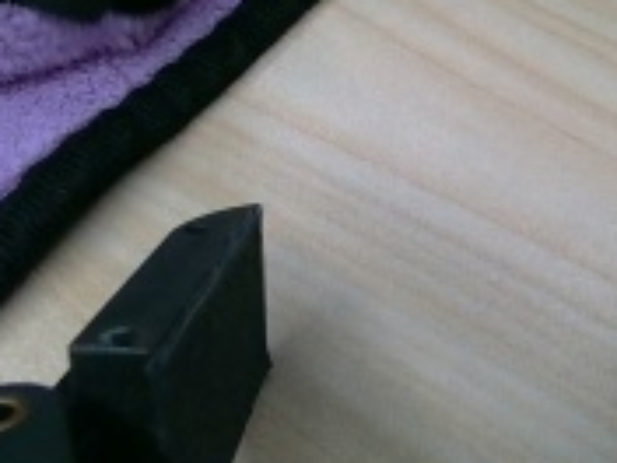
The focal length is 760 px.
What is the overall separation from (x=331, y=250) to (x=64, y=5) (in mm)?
53

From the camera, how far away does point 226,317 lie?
7.6cm

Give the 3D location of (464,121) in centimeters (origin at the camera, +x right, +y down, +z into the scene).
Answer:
(2.6, -1.8, 12.4)

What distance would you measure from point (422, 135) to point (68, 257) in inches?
2.29

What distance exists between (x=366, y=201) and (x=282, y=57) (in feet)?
0.110

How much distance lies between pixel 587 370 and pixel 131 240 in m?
0.070

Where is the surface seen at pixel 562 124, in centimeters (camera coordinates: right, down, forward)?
(4.2, -1.8, 12.2)

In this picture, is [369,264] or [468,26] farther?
[468,26]

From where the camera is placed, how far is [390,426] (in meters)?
0.102

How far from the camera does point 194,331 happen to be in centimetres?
6.8

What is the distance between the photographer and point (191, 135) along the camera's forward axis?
0.130m

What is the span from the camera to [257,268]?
0.288 ft

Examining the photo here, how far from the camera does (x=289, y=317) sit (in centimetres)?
11.2

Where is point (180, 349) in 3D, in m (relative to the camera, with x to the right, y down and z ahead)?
(-0.010, 0.009, 0.064)

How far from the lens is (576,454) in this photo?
0.097 metres

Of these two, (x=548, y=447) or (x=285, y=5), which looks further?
(x=285, y=5)

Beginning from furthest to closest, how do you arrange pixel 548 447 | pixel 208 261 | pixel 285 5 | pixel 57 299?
pixel 285 5 > pixel 57 299 > pixel 548 447 > pixel 208 261

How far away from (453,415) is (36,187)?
72mm

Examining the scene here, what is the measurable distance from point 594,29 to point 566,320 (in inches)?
2.24

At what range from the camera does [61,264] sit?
121 mm

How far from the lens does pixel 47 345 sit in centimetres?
11.5

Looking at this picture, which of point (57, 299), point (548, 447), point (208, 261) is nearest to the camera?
point (208, 261)
